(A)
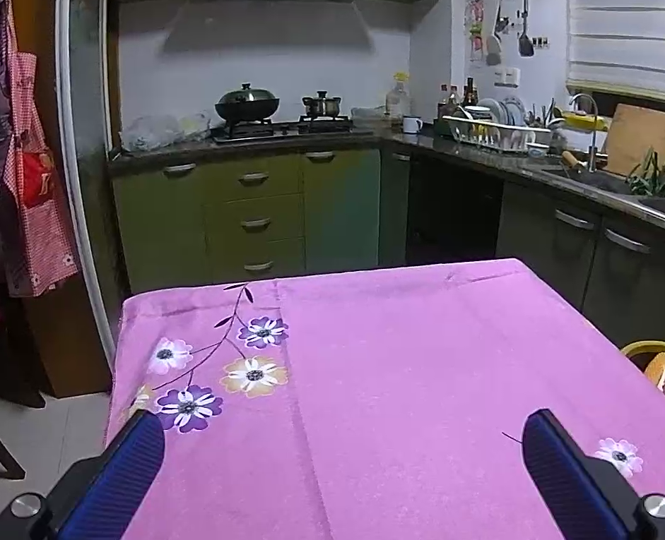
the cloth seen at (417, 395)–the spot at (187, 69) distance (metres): 2.27
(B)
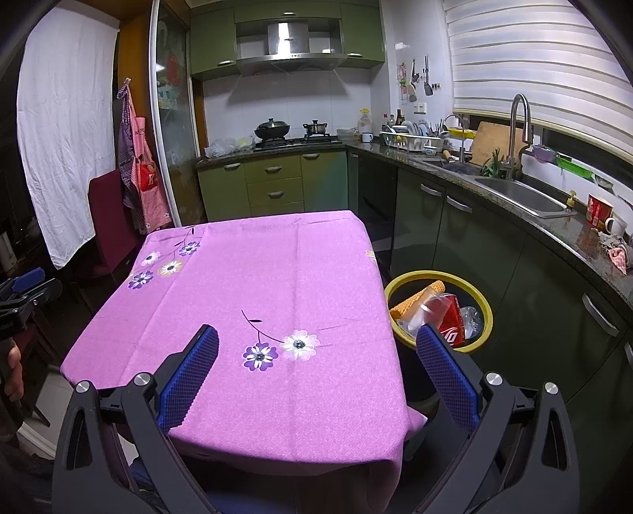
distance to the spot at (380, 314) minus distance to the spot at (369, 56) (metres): -1.25
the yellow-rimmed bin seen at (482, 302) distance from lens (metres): 0.42
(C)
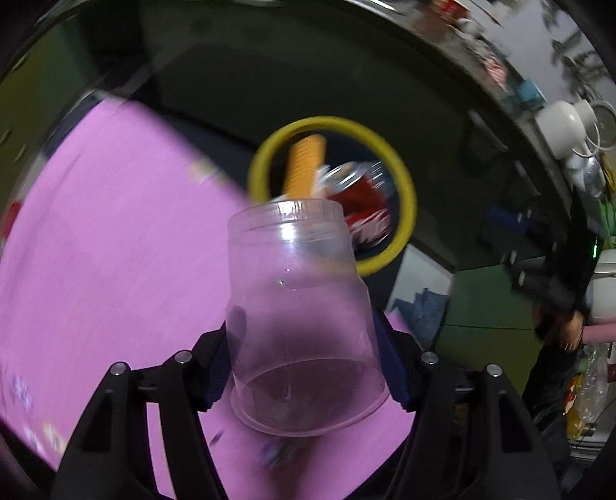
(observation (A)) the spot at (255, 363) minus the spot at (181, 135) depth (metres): -1.58
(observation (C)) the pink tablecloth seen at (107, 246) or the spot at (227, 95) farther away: spot at (227, 95)
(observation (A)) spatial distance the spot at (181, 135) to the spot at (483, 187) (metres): 1.50
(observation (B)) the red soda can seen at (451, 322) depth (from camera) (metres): 0.38
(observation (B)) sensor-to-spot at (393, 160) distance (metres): 1.18
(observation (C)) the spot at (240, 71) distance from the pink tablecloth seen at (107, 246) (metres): 0.67
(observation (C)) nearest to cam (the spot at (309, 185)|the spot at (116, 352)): spot at (116, 352)
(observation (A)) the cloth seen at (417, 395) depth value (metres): 0.43
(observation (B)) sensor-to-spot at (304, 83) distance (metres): 1.98
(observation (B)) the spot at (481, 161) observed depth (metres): 1.03
